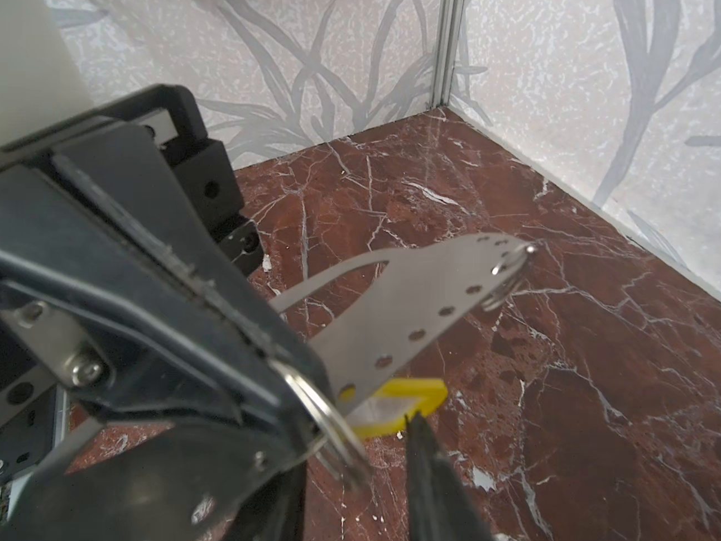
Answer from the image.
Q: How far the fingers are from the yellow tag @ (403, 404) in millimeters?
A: 15
